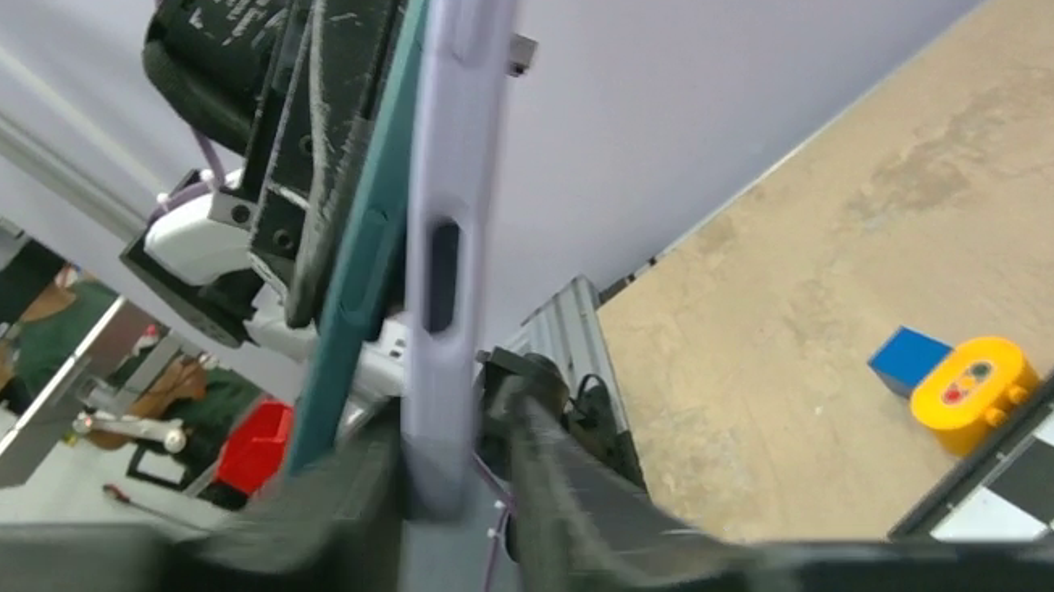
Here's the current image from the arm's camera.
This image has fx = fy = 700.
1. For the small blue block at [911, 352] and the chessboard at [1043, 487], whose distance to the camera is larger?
the small blue block
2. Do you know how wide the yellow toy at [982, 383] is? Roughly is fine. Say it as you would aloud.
four centimetres
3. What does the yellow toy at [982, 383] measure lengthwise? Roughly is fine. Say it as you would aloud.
six centimetres
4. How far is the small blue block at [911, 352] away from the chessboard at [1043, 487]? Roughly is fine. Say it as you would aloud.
eleven centimetres
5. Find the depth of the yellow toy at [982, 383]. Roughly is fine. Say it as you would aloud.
thirty-eight centimetres
